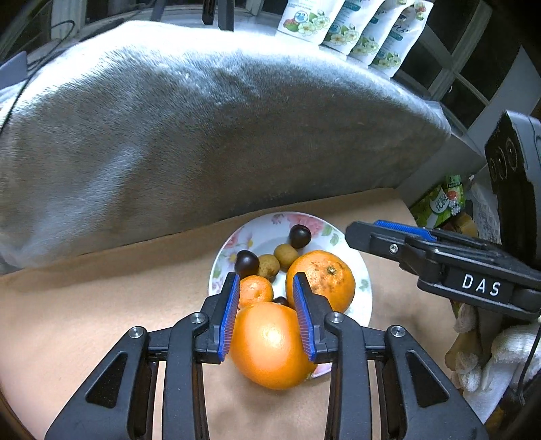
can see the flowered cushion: no
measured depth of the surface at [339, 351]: 59 mm
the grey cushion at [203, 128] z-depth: 108 mm
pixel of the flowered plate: [367, 294]
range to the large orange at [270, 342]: 111 mm
